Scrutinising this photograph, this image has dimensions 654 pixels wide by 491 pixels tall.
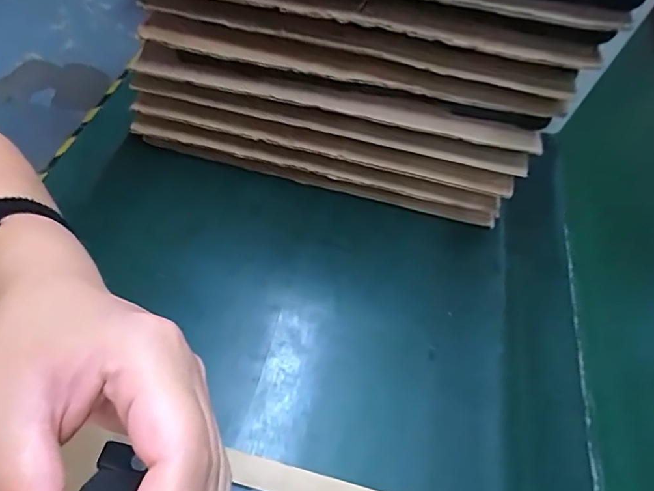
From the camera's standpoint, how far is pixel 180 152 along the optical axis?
40.5 centimetres

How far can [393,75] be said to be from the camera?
0.346 meters

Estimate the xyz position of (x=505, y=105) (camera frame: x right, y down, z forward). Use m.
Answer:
(0.113, -0.089, 0.345)

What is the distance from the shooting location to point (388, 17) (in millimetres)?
319

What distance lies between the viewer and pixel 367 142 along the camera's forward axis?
0.375 m

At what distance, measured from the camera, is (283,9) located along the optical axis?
329mm

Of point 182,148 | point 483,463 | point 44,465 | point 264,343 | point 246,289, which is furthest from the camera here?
point 182,148

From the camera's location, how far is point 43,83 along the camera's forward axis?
1557 mm

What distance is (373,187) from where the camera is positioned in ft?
1.311

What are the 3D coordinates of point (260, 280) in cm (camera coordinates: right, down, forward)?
(-4.9, 2.6, 35.8)

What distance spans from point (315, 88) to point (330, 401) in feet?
0.701

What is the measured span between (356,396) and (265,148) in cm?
20.2

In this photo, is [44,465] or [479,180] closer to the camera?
[44,465]

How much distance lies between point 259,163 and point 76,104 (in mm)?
1424

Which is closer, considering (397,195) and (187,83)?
(187,83)

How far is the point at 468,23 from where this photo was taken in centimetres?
31.6

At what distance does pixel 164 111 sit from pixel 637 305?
3.869 ft

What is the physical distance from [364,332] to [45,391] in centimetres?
22.6

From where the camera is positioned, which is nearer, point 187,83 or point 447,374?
point 447,374

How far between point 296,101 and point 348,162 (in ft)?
0.200

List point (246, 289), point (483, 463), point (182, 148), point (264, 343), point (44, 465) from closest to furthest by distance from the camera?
1. point (44, 465)
2. point (483, 463)
3. point (264, 343)
4. point (246, 289)
5. point (182, 148)

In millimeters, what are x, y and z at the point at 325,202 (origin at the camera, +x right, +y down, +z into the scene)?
(-3, -34, 410)

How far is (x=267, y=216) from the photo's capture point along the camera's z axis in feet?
1.296
